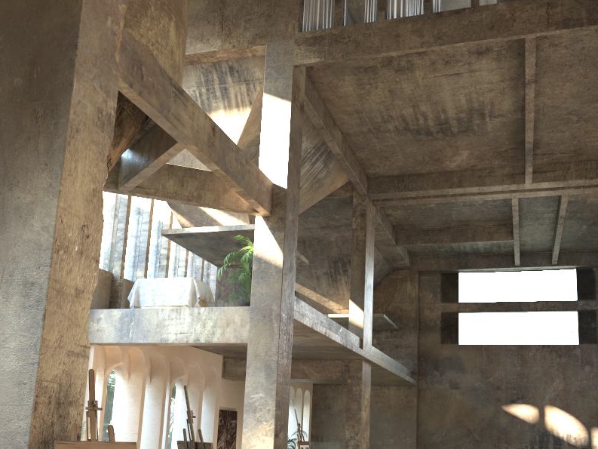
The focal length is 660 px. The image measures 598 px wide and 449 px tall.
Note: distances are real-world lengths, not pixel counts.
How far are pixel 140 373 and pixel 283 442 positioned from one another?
4.98 metres

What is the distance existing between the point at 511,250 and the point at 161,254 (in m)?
15.5

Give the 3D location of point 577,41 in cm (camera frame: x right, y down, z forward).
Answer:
(541, -353, 1324)

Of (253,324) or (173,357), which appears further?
(173,357)

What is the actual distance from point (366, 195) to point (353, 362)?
504cm

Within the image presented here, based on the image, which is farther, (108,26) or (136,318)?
(136,318)

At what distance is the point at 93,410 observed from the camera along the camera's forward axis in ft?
17.1

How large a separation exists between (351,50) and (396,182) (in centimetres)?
733

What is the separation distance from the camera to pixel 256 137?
15511 millimetres

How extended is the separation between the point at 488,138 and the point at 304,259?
224 inches

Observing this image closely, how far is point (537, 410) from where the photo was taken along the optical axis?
83.0 ft

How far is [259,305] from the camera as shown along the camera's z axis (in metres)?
12.2

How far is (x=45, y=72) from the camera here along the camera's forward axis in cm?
603

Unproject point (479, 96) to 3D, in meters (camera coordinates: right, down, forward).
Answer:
(4.12, -2.89, 15.42)

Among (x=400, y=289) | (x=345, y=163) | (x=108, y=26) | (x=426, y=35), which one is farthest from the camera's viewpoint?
(x=400, y=289)

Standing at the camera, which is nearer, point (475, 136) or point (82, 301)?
point (82, 301)

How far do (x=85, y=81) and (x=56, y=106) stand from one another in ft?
1.20

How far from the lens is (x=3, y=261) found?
5566 mm

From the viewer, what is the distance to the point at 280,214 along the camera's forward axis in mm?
12627

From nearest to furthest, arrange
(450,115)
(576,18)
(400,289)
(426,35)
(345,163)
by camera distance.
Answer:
1. (576,18)
2. (426,35)
3. (450,115)
4. (345,163)
5. (400,289)

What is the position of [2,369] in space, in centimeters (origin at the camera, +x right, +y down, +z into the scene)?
(-236, 115, 525)

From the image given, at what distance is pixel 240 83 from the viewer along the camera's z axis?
14673 millimetres

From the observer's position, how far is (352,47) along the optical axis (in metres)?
13.2
